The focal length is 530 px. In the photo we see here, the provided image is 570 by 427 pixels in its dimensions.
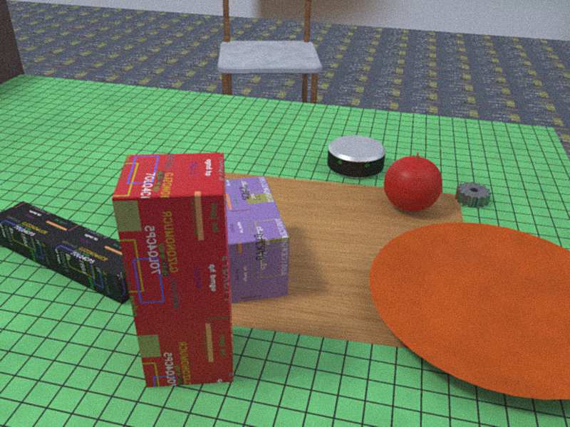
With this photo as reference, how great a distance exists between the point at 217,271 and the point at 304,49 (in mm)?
2210

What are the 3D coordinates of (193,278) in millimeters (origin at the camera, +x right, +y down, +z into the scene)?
(-68, 49, 400)

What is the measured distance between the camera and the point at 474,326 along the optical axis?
0.52m

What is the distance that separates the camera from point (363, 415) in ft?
1.44

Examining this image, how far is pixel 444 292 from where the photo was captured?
0.56 m

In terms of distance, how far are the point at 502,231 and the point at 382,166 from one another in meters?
0.21

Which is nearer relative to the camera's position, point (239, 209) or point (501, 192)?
point (239, 209)

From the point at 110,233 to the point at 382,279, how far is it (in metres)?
0.33

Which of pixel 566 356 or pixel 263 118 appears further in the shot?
pixel 263 118

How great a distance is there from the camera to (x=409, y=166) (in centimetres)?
67.1

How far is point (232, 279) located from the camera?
20.98 inches

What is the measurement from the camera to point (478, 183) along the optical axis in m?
0.74

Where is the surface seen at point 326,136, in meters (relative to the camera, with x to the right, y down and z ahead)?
(0.070, -0.131, 0.904)

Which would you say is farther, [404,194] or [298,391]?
[404,194]

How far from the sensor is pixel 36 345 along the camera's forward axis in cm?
49.8

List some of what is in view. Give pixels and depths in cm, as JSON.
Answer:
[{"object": "plate", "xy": [480, 304], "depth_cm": 54.9}, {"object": "box", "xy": [177, 265], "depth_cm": 39.2}, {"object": "can", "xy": [355, 156], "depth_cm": 76.2}, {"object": "gear", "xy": [472, 195], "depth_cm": 71.4}]

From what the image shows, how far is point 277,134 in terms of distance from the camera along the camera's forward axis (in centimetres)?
90.8

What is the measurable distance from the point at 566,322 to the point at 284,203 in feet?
1.17
